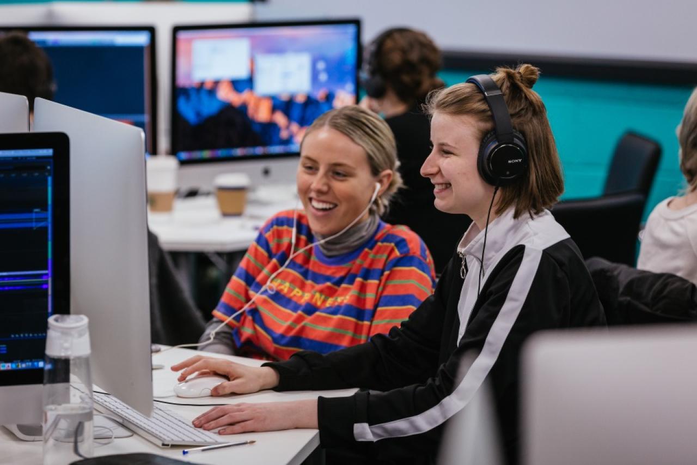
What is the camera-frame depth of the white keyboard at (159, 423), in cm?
283.8
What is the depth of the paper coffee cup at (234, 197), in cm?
443.3
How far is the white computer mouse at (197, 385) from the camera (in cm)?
300.5
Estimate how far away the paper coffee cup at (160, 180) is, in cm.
437.5
